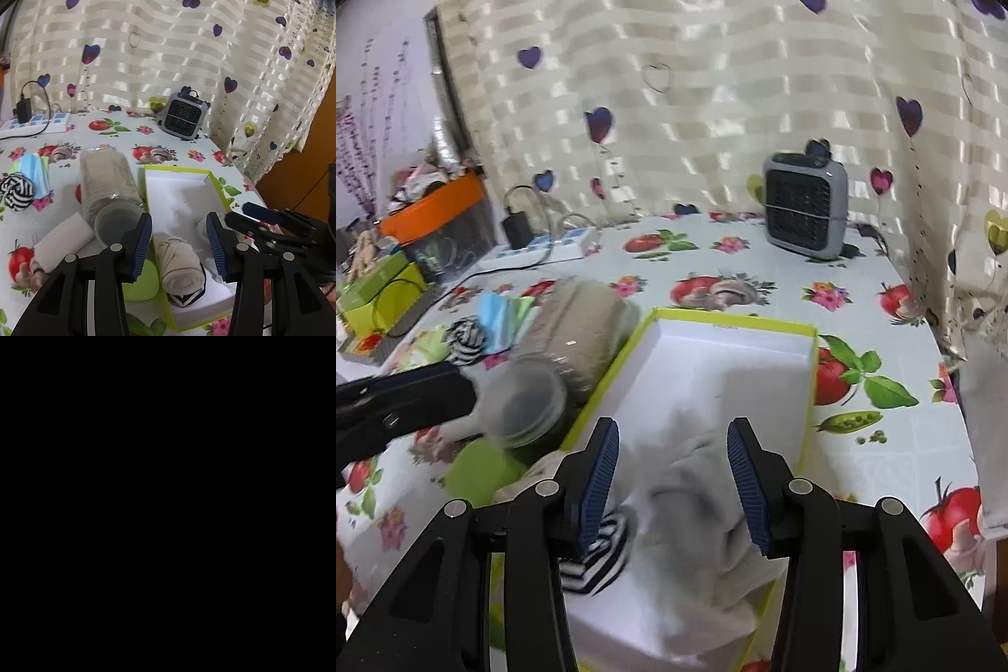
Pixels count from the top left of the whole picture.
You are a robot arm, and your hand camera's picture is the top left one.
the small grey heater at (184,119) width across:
0.121 metres
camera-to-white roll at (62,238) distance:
0.169 metres
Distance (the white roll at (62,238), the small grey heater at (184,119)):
0.422 metres
